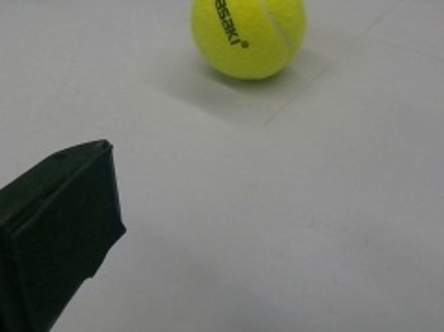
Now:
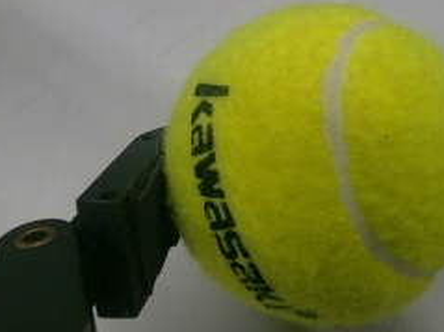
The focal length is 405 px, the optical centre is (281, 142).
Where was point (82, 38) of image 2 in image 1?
[93, 5]
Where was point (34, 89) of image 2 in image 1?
[63, 26]
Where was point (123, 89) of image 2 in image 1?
[122, 27]
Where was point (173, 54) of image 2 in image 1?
[154, 14]
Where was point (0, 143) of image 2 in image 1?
[44, 47]
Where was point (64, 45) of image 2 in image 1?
[80, 8]
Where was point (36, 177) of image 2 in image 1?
[69, 59]
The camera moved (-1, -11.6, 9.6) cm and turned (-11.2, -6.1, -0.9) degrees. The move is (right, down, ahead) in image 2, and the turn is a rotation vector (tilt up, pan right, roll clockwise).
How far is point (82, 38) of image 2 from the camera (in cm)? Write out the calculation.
Match in image 1: (93, 5)
Lens distortion: small
Without the rotation = (93, 5) rotated by (11.2, 6.1, 0.9) degrees = (132, -85)
Shift in y = -85 − 38 = -123 px
Pixels from centre = -85 − 142 = -227 px
Depth = (focal length × move down − pixels from centre × move ahead) ÷ shift = (405 × (-11.6) − (-227) × 9.6) ÷ (-123) = (-4698 − (-2179.2)) ÷ (-123) = -2518.8 ÷ (-123) = 20.5 cm
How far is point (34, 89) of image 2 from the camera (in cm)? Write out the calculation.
Match in image 1: (63, 26)
Lens distortion: small
Without the rotation = (63, 26) rotated by (11.2, 6.1, 0.9) degrees = (104, -61)
Shift in y = -61 − 89 = -150 px
Pixels from centre = -61 − 142 = -203 px
Depth = (focal length × move down − pixels from centre × move ahead) ÷ shift = (405 × (-11.6) − (-203) × 9.6) ÷ (-150) = (-4698 − (-1948.8)) ÷ (-150) = -2749.2 ÷ (-150) = 18.3 cm
